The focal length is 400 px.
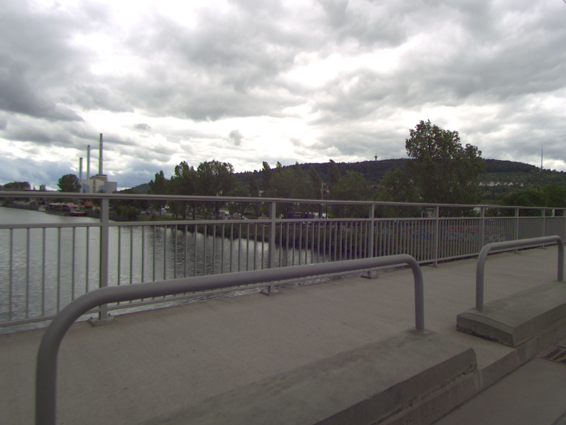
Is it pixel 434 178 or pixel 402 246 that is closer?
pixel 402 246

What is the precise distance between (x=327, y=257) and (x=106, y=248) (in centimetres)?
343

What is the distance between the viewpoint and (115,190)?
427 cm

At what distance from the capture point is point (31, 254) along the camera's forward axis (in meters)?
3.79

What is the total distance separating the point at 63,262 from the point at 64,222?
38cm

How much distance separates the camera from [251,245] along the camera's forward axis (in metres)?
5.42

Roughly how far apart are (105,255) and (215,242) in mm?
1483

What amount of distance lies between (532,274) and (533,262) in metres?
1.90

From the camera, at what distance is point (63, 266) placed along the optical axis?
3984 millimetres

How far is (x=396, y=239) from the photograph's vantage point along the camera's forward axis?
300 inches

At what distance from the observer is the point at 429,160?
78759mm

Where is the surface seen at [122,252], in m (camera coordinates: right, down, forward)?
(-1.75, 0.41, 4.36)

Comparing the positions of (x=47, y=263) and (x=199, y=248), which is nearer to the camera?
(x=47, y=263)

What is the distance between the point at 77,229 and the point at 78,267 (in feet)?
1.24

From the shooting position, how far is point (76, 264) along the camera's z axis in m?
4.03

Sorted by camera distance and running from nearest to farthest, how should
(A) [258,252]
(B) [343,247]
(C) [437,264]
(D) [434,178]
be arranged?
(A) [258,252] → (B) [343,247] → (C) [437,264] → (D) [434,178]

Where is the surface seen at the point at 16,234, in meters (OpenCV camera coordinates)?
(-2.46, 0.19, 3.73)

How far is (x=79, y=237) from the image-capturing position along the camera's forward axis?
13.3ft

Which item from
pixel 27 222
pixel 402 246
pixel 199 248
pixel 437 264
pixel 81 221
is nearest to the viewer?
pixel 27 222

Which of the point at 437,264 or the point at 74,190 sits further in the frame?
the point at 437,264

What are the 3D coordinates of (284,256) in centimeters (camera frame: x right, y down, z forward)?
(3, 61, 573)

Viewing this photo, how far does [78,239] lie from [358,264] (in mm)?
4447

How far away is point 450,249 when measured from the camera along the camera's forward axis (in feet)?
29.1
